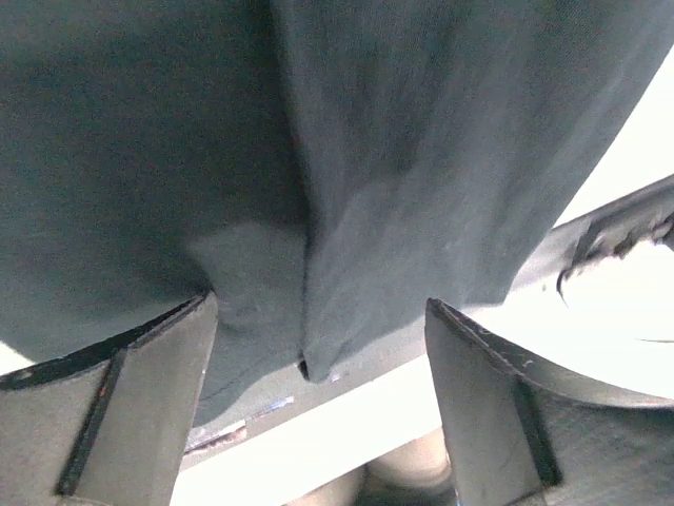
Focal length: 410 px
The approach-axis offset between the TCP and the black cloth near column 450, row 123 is 4.6 centimeters.
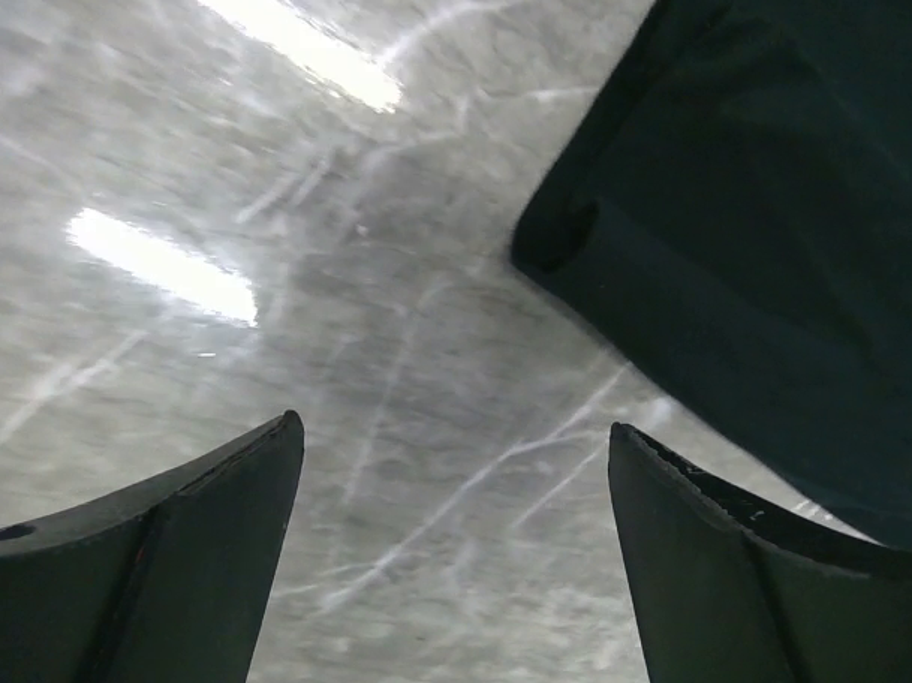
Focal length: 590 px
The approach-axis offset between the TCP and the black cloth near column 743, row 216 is 10.5 centimeters.
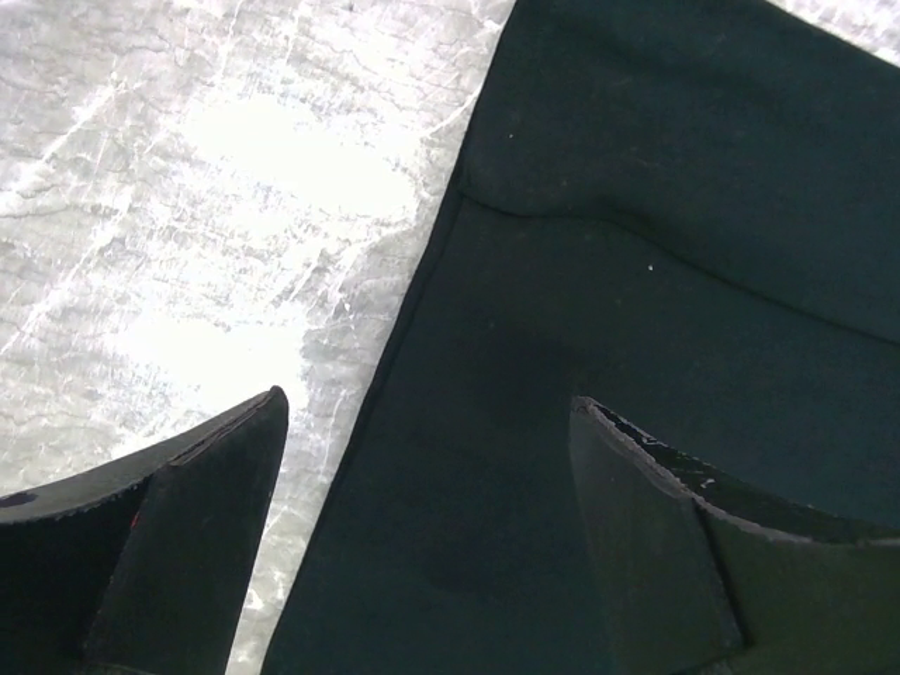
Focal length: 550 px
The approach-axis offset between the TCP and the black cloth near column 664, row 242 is 11.7 centimeters.
